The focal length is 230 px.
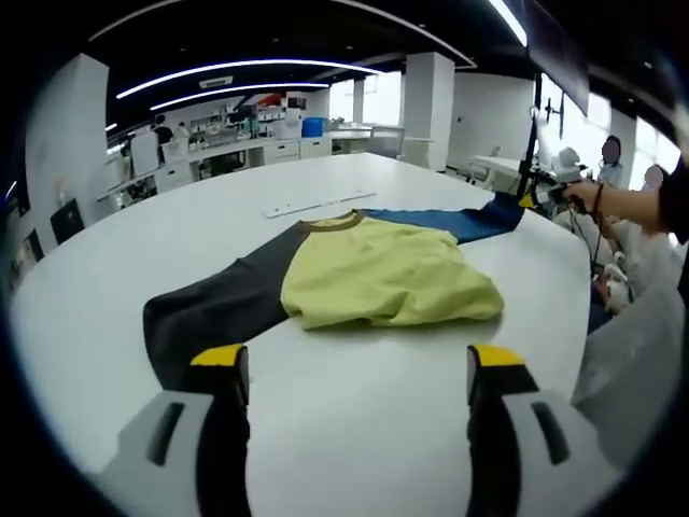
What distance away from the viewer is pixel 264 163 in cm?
212.5

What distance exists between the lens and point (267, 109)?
4969 millimetres

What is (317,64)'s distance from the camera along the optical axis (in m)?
3.97

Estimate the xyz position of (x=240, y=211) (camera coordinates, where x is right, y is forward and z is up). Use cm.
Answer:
(-27.1, 48.6, 9.8)

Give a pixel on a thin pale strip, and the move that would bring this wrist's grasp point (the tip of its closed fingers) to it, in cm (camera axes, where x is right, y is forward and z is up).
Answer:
(321, 203), offset (-7.6, 39.9, 16.8)

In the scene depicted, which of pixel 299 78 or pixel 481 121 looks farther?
pixel 299 78

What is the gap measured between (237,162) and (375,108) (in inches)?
171.43

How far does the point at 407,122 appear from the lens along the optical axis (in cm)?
407.0

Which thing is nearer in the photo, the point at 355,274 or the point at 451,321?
the point at 451,321

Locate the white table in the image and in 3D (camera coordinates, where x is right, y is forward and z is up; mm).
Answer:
(355, 431), at (1, 139, -141)

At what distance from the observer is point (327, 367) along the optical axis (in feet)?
0.63

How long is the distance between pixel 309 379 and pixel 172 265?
1.043 feet

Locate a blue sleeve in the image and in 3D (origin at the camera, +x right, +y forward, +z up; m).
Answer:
[463, 221], at (0.246, 0.470, 0.072)

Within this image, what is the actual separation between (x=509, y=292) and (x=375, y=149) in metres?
2.72

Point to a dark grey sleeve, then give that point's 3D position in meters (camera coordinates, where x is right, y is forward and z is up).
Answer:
(215, 302), at (-0.172, 0.239, -0.061)

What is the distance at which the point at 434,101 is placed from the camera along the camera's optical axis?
11.315 ft

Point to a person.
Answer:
(646,205)

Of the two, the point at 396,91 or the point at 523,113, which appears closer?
the point at 523,113

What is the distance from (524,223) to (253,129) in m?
5.96

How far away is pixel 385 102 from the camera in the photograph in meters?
5.00

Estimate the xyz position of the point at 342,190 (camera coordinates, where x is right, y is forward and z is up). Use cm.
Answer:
(-3.3, 61.2, 17.4)

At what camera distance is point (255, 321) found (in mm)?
227
